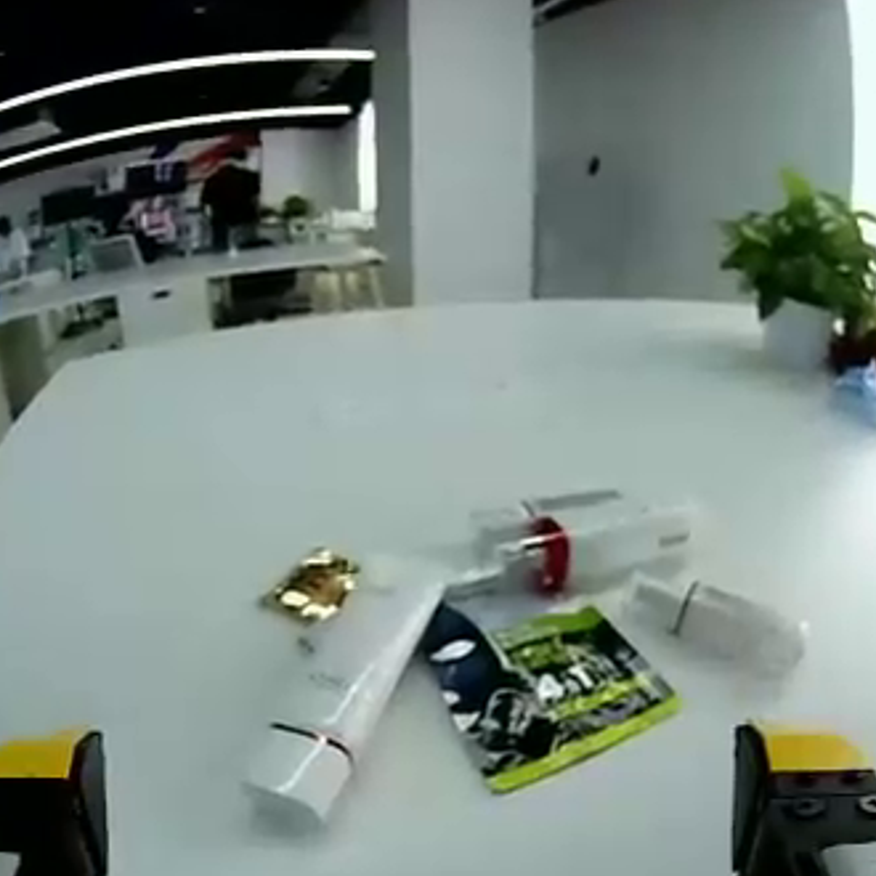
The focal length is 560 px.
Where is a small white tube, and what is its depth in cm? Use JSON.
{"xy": [327, 718], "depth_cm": 24.3}
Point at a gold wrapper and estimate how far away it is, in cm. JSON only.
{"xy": [314, 587], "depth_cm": 36.9}
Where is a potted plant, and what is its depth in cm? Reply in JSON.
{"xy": [810, 261], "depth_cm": 70.9}
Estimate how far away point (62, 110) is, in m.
3.934
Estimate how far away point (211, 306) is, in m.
2.290
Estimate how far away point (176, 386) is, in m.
0.775
